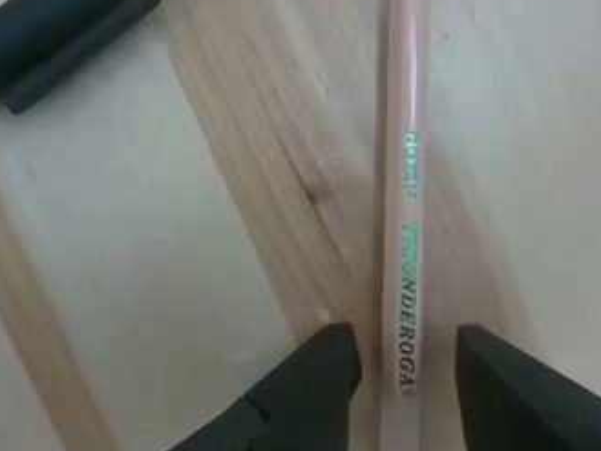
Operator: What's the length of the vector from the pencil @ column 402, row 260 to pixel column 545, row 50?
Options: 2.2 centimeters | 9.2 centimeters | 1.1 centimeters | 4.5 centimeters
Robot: 4.5 centimeters
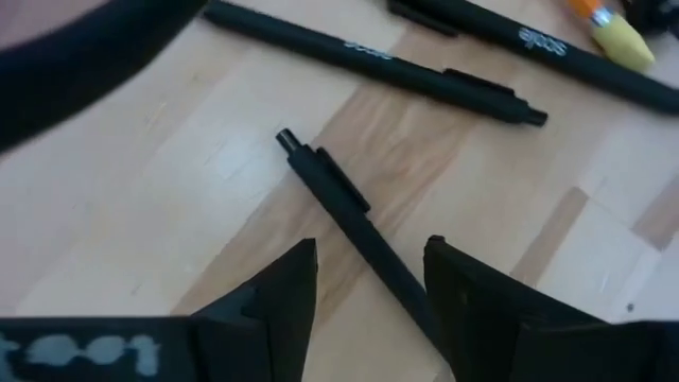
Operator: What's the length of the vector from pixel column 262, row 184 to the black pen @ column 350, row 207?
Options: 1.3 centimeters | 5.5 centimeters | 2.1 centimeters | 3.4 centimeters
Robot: 3.4 centimeters
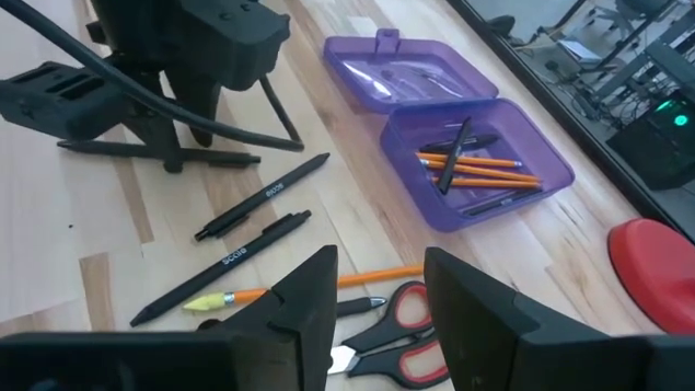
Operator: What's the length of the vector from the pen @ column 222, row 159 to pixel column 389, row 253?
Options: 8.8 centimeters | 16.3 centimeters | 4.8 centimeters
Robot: 16.3 centimeters
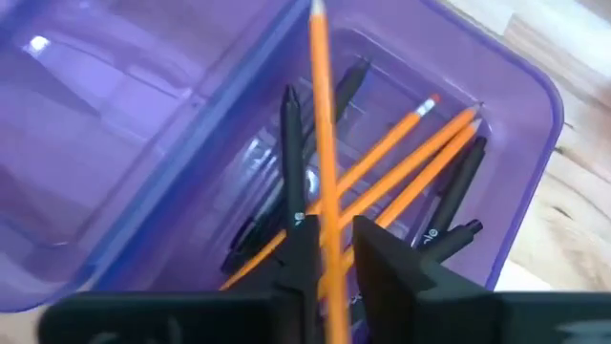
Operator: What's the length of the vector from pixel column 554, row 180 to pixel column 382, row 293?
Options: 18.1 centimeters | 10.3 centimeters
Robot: 18.1 centimeters
